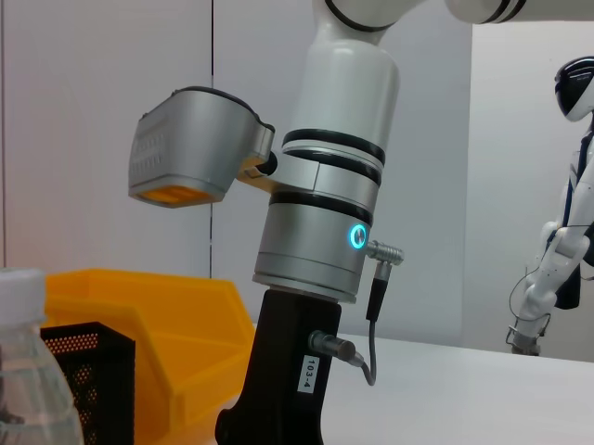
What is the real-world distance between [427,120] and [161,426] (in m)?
0.58

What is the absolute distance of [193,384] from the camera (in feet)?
1.45

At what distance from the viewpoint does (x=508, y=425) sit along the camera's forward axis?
524mm

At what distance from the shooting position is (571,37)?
2.30 meters

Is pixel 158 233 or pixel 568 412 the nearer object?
pixel 568 412

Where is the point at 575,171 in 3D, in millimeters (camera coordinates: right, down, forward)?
(942, -179, 1888)

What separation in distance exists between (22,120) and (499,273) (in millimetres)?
2182

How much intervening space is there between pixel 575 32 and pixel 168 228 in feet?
6.99

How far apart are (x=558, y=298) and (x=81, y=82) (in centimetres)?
167.8

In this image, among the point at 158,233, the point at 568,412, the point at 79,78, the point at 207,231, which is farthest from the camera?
the point at 207,231

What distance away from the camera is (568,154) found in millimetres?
2317

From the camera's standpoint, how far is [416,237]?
83.1 centimetres

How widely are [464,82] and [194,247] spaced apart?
470 millimetres

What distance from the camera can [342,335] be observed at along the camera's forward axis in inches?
33.17

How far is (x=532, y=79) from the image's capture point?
234.2cm

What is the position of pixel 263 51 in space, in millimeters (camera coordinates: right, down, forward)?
(-43, -272, 887)

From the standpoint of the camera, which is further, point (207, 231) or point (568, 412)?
point (207, 231)

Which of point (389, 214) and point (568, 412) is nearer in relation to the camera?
point (568, 412)

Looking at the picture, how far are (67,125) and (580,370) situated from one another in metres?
0.67

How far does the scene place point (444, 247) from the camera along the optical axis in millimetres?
821

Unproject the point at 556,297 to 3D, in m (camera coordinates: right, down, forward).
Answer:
(0.852, 0.232, 1.831)

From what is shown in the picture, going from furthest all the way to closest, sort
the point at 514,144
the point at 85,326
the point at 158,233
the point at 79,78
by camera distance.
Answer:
the point at 514,144
the point at 158,233
the point at 79,78
the point at 85,326

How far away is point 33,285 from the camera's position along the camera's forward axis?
0.21 m
